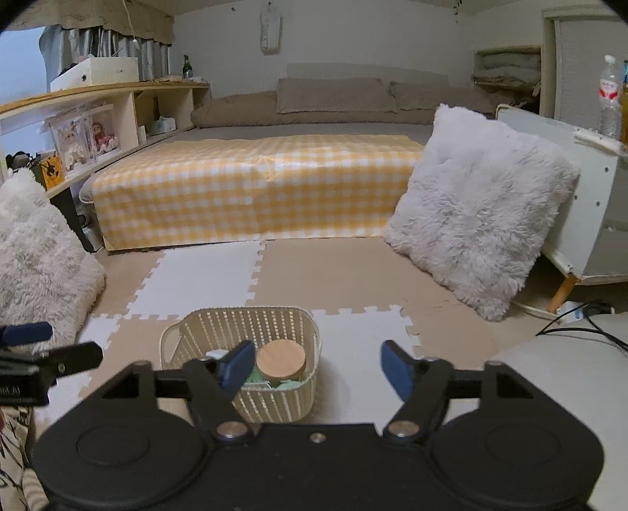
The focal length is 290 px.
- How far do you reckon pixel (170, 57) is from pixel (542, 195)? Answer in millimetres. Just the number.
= 2370
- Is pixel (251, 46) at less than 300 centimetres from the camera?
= Yes.
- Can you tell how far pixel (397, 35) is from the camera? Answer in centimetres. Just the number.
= 153.3
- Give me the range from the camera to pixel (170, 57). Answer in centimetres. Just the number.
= 150.9
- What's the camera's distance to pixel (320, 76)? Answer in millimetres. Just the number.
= 1723
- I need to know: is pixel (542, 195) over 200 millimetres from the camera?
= Yes.
